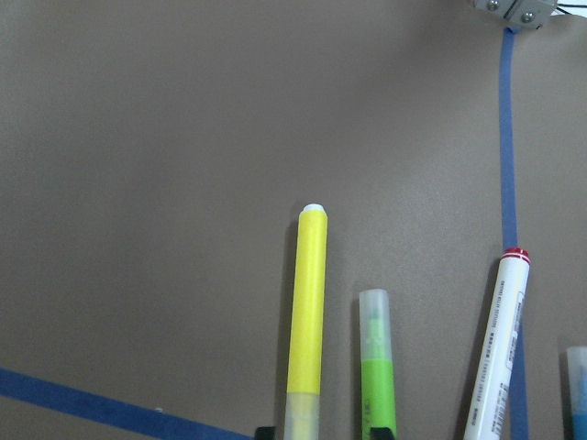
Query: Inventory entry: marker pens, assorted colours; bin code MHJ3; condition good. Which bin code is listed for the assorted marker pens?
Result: The bin code listed is MHJ3.
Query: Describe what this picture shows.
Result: Several pen-like sticks, including yellow, green and white ones, lie on a dark grey surface marked with blue lines, with the tips of a gripper at the bottom edge.
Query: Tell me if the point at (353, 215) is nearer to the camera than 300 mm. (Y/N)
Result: Y
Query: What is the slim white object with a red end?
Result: It looks like a marker pen.
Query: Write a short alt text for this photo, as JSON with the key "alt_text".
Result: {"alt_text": "Coloured pen-like sticks on a grey surface with blue lines"}
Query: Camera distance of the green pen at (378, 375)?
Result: about 202 mm
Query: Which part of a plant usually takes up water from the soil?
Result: The roots usually take up water from the soil.
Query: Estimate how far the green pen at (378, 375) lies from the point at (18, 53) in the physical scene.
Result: about 280 mm
